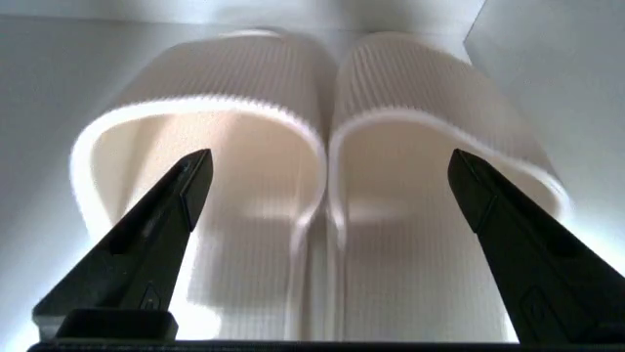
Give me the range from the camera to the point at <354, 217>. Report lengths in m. Roughly 0.183 meters
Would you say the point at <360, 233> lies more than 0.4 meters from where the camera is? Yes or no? No
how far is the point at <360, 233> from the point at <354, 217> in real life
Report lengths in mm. Roughly 10 millimeters
